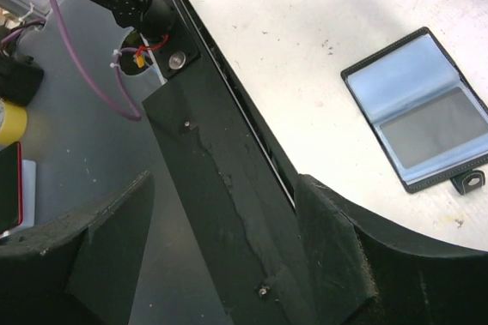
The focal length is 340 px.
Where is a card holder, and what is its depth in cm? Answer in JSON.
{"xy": [436, 132], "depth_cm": 34.0}
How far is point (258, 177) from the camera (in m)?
0.424
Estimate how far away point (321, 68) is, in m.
0.420
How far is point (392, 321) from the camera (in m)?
0.066
